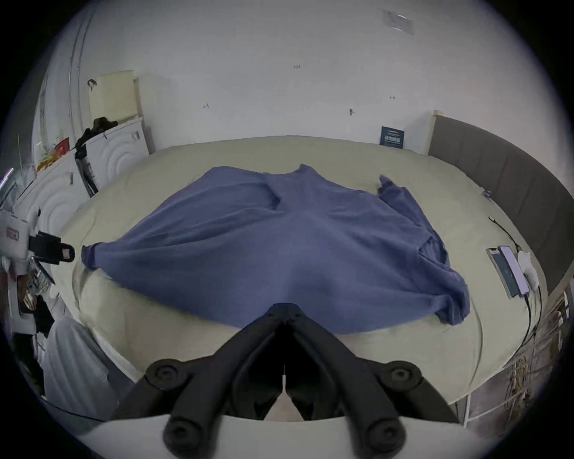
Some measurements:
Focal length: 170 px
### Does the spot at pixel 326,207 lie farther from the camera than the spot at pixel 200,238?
yep

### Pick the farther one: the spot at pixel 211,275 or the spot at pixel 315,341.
the spot at pixel 211,275

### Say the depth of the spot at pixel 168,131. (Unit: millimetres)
approximately 1018 millimetres

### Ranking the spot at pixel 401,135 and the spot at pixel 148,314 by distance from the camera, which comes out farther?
the spot at pixel 401,135

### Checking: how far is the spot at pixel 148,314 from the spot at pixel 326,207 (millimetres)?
approximately 324 millimetres

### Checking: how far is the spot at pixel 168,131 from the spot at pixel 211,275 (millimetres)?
approximately 1492 millimetres

